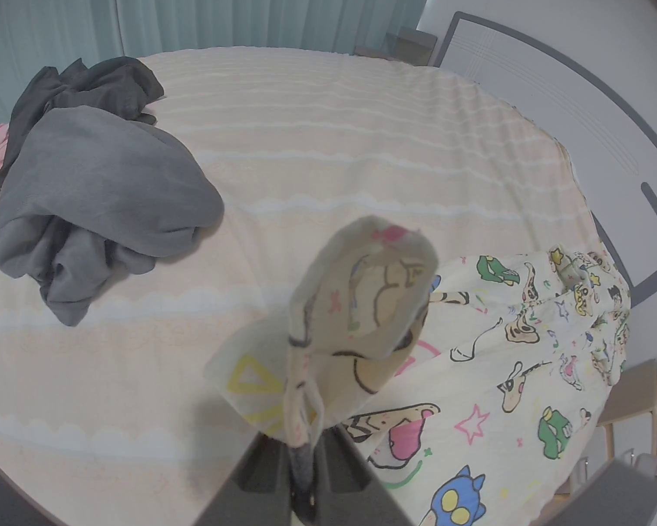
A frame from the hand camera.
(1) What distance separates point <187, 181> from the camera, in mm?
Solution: About 118 millimeters.
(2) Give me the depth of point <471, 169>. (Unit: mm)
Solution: Roughly 318 millimeters.
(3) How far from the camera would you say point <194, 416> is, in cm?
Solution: It's about 8.1 centimeters away.
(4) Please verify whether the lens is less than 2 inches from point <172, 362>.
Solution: nope
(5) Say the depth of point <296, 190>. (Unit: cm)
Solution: Depth: 18.3 centimeters.
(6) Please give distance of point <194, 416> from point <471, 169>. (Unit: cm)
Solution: Around 43.6 centimeters, point to point.
